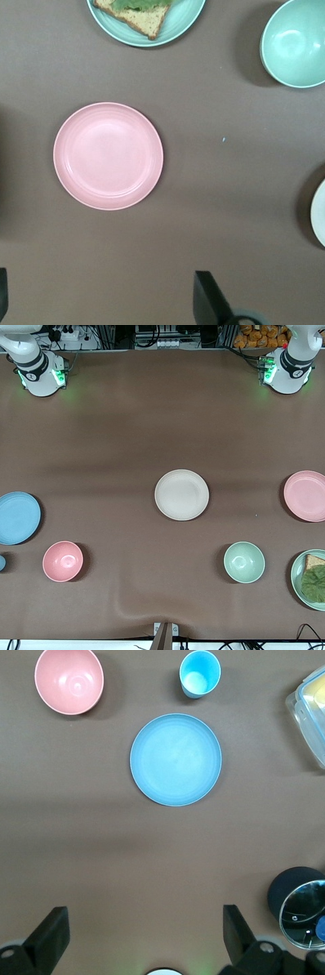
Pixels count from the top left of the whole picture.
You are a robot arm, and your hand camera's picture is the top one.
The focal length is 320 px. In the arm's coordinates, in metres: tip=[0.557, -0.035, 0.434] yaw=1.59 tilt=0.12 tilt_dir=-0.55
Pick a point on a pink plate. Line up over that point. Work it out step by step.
Pink plate: at (108, 157)
Spot straight below the gripper: (130, 157)
Offset right in the picture ≈ -0.040 m
Offset up in the picture ≈ 0.000 m
Picture right, in the arm's axes = (cos(yaw), sin(yaw)) = (cos(1.59), sin(1.59)) = (-0.019, 1.000)
Picture up, in the arm's axes = (-sin(yaw), cos(yaw)) = (-1.000, -0.019)
Move = offset right * picture right + offset up * picture up = -0.040 * (-0.019, 1.000) + 0.000 * (-1.000, -0.019) = (0.001, -0.040) m
Target = tip + move = (0.557, -0.035) + (0.001, -0.040) = (0.558, -0.075) m
Distance to move = sqrt(0.001^2 + (-0.040)^2) = 0.040 m
Lined up before moving (within 0.02 m)? 0.040 >= 0.02, so no
